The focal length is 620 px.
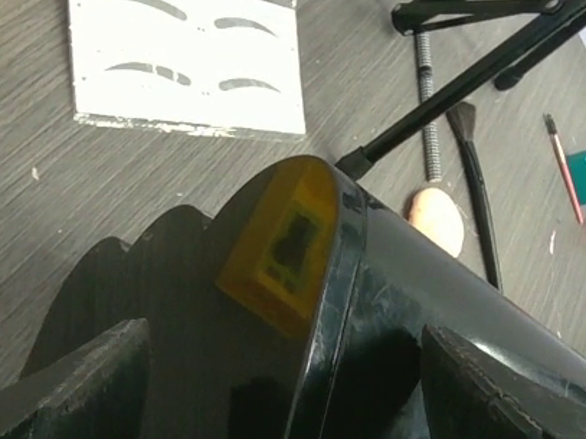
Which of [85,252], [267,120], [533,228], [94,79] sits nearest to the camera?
[85,252]

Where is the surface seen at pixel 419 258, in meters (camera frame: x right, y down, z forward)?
(0.032, 0.010, 0.157)

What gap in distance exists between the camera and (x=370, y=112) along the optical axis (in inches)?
18.03

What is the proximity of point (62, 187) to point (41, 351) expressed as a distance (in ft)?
0.255

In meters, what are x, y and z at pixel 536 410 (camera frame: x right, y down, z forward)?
(0.035, 0.027, 0.087)

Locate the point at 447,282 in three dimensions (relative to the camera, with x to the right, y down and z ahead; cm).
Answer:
(4.0, 1.6, 15.9)

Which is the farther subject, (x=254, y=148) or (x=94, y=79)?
(x=254, y=148)

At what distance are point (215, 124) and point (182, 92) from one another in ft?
0.086

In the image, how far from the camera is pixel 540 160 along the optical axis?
2.036 feet

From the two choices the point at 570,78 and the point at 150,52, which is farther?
the point at 570,78

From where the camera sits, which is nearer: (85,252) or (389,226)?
(389,226)

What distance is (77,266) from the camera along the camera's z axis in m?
0.280

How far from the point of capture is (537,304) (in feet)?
1.839

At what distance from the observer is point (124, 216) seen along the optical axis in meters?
0.313

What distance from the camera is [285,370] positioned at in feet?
0.418

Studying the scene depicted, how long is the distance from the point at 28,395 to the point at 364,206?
8.8 centimetres

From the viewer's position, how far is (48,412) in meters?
0.087

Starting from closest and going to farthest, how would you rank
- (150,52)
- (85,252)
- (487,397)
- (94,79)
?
(487,397), (85,252), (94,79), (150,52)

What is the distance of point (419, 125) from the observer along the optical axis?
1.263 feet

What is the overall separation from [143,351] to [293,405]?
0.040 m

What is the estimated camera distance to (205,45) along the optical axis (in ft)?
1.184

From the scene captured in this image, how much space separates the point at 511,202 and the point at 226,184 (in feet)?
1.036

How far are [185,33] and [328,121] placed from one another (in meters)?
0.118
